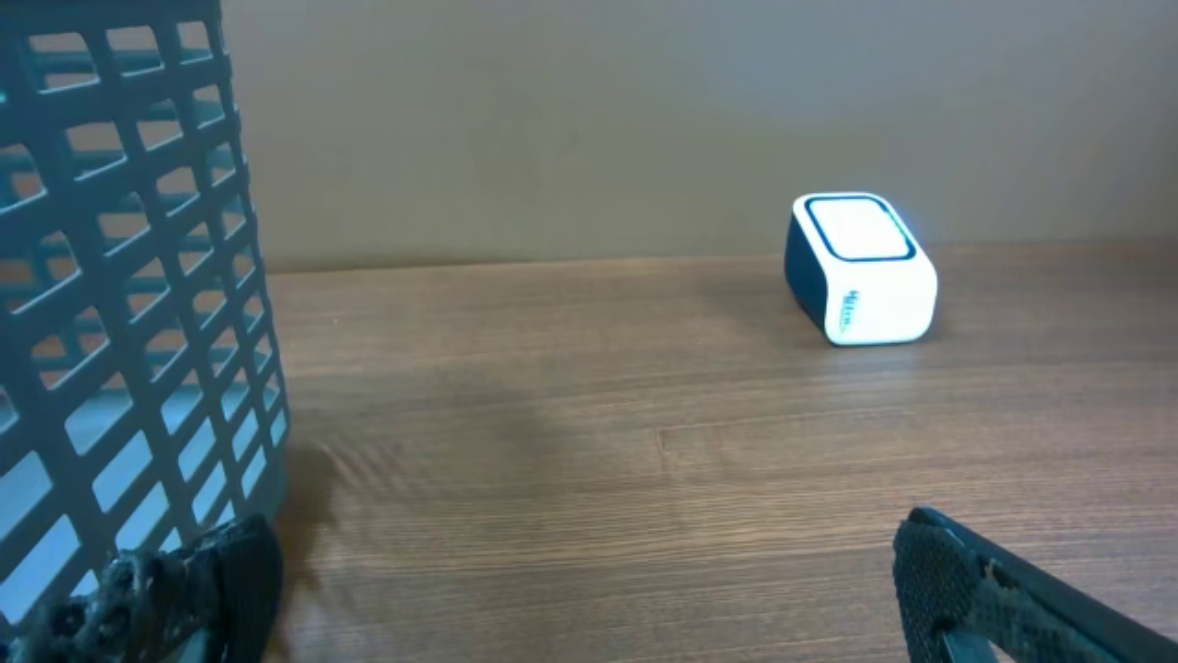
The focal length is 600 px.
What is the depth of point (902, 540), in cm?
8.8
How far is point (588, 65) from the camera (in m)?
0.542
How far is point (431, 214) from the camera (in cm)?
60.3
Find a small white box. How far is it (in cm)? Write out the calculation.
Location: (860, 275)
Endpoints: (786, 271), (930, 265)
Span in pixels = √((930 - 786)² + (271 - 265)²) = 144 px
Physical span ≈ 11.4 cm
Distance from the camera = focal length · physical span / span in pixels = 600 · 11.4 / 144 = 47.5 cm
